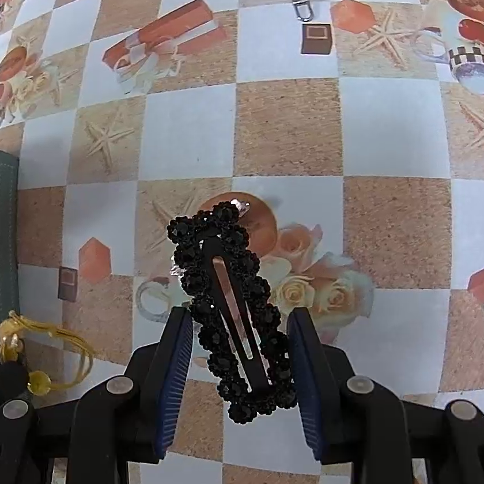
The black beaded hair clip @ (210,241) is roughly 2.5 cm across.
